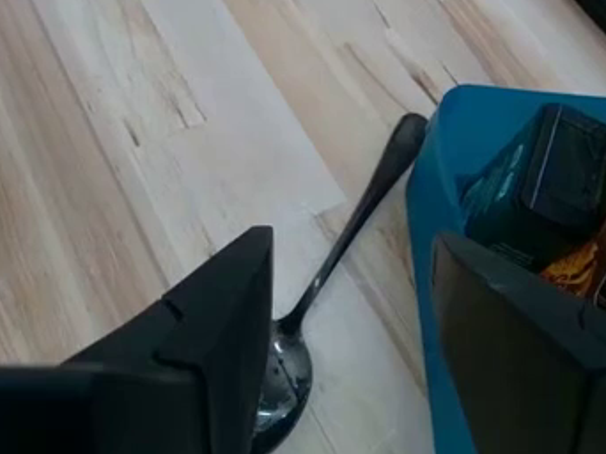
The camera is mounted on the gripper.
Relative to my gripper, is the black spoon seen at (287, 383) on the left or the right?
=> That's left.
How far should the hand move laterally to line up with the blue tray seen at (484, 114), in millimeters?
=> Looks like 73 mm to the right.
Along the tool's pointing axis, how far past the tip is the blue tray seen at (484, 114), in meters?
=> Looks like 0.160 m.
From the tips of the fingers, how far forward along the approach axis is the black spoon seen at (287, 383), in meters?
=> I'd say 0.087 m.
